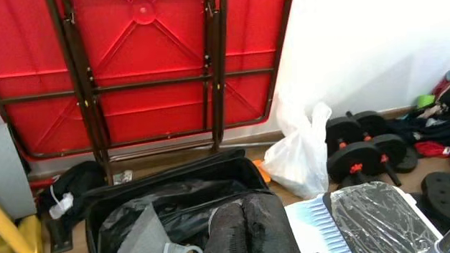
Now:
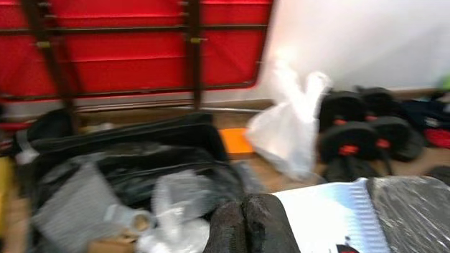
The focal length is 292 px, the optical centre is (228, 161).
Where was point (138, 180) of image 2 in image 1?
[186, 217]
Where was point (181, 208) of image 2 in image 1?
hidden
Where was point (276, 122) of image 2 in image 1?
[290, 151]
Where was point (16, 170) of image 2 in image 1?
[48, 226]
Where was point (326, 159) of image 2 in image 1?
[339, 179]
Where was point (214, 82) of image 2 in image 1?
[230, 122]
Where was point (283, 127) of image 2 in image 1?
[297, 154]
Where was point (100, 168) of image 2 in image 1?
[154, 209]
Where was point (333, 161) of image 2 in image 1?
[344, 180]
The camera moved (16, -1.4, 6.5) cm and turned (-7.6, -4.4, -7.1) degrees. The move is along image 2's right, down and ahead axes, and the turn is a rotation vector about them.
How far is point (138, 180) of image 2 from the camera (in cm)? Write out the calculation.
In image 1: (186, 217)
Lens distortion: small
With the camera's turn undone = (186, 217) rotated by (7.6, 4.4, 7.1) degrees = (205, 173)
Parallax in x = 205 − 138 = 67 px
Pixels from centre = 205 − 228 = -23 px
Depth = (focal length × move right − pixels from centre × move ahead) ÷ parallax = (292 × 16 − (-23) × 6.5) ÷ 67 = (4672 − (-149.5)) ÷ 67 = 4821.5 ÷ 67 = 72.0 cm
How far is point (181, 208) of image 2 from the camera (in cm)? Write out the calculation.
In image 1: hidden, so can't triangulate
Depth ≈ 67.0 cm
